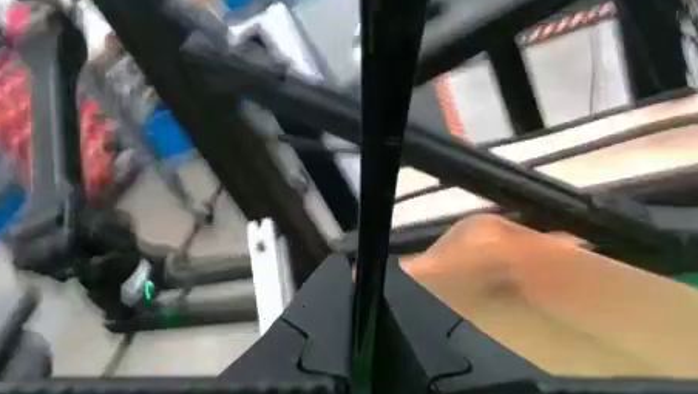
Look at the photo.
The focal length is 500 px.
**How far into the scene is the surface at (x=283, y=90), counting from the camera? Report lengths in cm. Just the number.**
28.8

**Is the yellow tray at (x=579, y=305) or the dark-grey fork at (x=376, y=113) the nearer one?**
dark-grey fork

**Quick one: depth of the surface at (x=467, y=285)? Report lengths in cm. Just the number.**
32.8

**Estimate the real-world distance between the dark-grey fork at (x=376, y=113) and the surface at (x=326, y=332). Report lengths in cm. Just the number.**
3.1

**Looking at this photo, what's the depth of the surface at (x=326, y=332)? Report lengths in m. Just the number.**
0.071

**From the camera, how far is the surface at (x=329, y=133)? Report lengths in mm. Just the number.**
298

